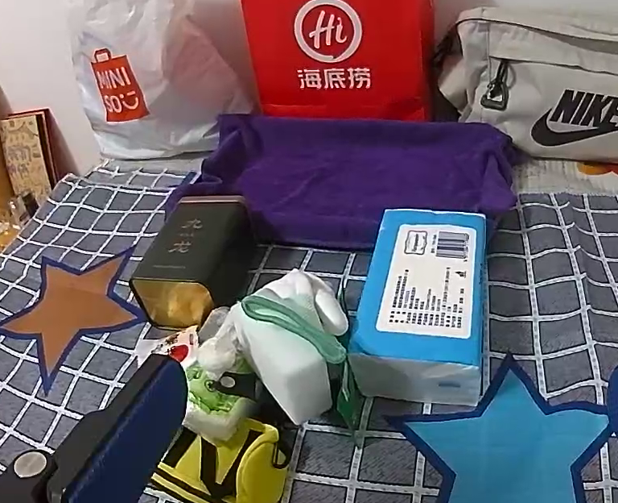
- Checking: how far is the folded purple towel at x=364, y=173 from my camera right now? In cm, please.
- 57.3 cm.
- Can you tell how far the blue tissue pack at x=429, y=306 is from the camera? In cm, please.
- 33.7 cm.
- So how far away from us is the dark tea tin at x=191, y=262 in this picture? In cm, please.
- 40.6 cm.
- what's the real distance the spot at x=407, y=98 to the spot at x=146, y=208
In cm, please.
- 35.3 cm.
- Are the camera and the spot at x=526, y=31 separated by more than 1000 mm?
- Nope.
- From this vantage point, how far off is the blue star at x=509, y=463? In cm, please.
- 28.7 cm.
